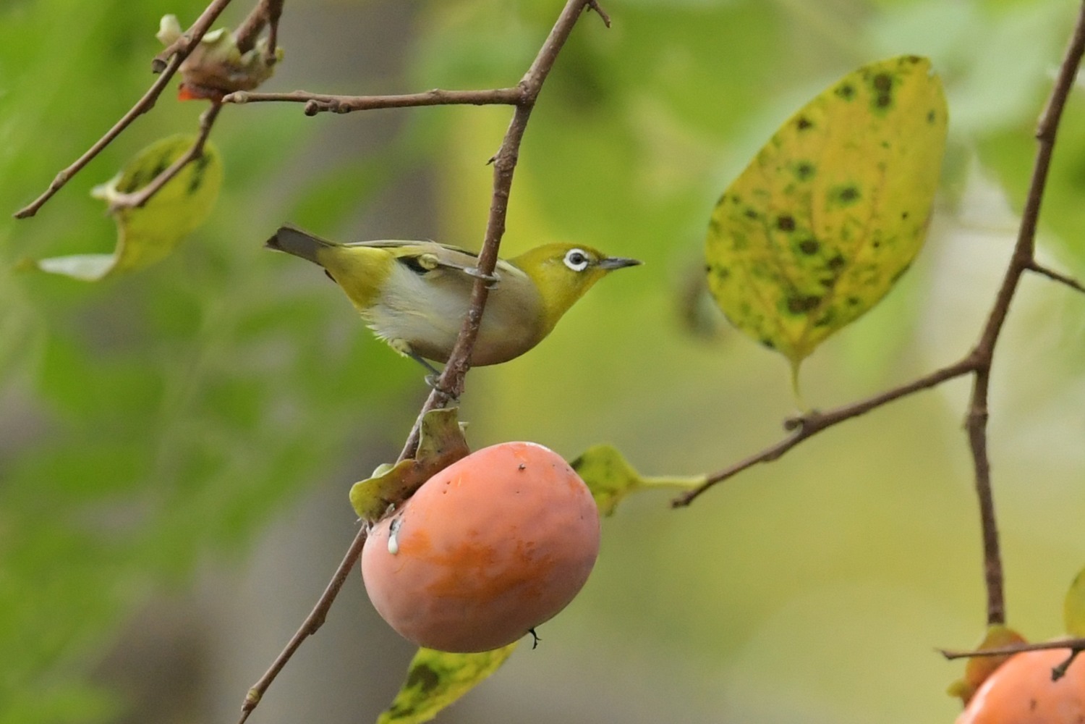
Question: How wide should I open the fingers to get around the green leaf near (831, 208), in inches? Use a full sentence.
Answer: To fit around the green leaf near (831, 208), the fingers should spread 2.1 in.

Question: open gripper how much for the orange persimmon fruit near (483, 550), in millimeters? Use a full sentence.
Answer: The physical width of the orange persimmon fruit near (483, 550) comes out to 61 mm.

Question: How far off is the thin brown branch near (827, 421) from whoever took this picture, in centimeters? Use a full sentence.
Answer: Measured from the camera, the thin brown branch near (827, 421) is 51.4 cm away.

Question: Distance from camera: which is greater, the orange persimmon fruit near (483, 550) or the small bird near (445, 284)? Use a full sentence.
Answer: In this photo, of the orange persimmon fruit near (483, 550) and the small bird near (445, 284), the more distant one is the small bird.

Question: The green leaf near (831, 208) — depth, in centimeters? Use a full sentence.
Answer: The green leaf near (831, 208) sits 51.8 cm from the camera.

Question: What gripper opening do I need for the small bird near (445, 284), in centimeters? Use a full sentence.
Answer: The small bird near (445, 284) is approximately 3.3 cm in width.

